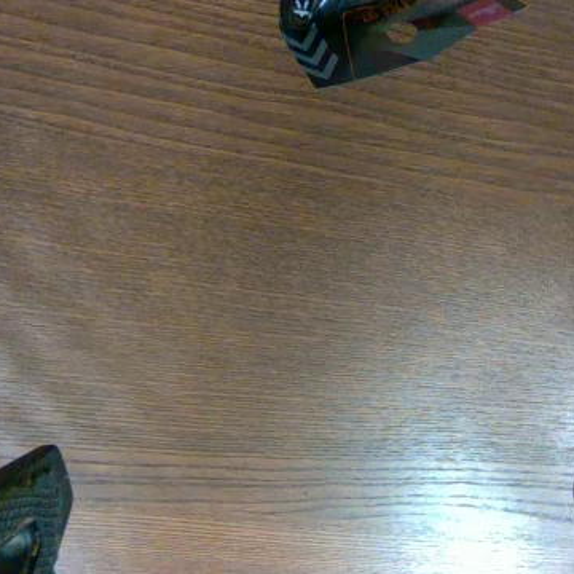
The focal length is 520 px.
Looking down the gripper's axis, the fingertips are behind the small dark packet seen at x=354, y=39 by 4.7 inches.
